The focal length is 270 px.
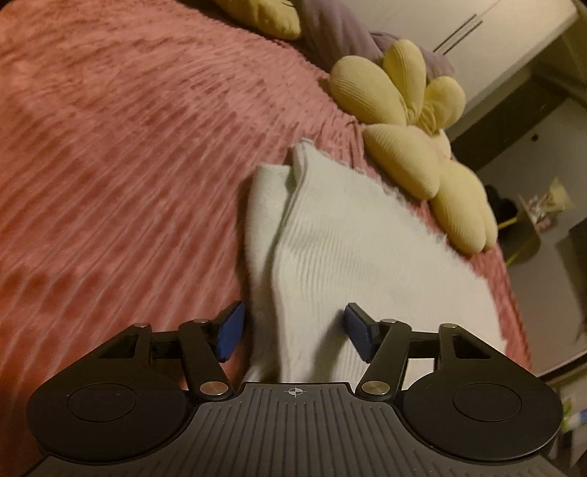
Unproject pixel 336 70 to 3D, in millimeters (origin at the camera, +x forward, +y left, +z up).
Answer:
(420, -76, 308)

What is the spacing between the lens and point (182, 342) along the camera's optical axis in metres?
0.083

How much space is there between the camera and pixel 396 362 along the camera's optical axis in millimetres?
73

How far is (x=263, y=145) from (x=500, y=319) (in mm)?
510

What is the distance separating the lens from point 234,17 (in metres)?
0.411

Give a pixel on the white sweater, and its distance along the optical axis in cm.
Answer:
(352,253), 18.7 cm

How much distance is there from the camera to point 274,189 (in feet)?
0.643

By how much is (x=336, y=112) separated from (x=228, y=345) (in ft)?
1.304

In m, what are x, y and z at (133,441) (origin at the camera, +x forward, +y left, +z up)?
(0.038, 0.033, -0.041)

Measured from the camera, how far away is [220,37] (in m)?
0.337

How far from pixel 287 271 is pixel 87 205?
12.5cm

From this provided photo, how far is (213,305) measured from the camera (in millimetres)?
146

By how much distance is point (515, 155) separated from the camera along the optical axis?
2163 mm

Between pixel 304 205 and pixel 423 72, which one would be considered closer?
pixel 304 205

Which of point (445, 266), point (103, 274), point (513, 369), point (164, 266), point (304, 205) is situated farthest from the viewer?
point (445, 266)

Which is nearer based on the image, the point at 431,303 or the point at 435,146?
the point at 431,303

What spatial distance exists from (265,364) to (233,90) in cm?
27.8

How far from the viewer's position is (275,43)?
0.454 meters
